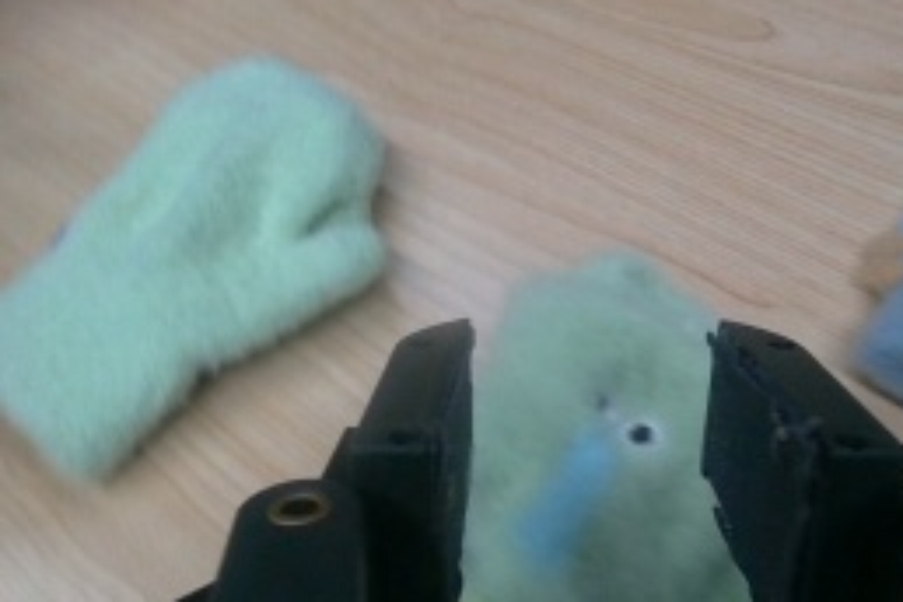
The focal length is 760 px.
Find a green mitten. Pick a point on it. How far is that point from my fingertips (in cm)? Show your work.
Where the fingertips would meet: pixel (577, 397), depth: about 11.2 cm
Green mitten: pixel (222, 239), depth: about 18.3 cm
Forward = object depth - fingertip depth = 18.3 - 11.2 = 7.1 cm
Right of the fingertips: about -8.0 cm
Down from the fingertips: about -3.4 cm
Total distance = sqrt(forward^2 + right^2 + down^2) = sqrt(7.1^2 + (-8.0)^2 + (-3.4)^2) = 11.2 cm
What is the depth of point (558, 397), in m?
0.140
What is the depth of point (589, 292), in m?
0.169
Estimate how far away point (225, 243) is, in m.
0.183
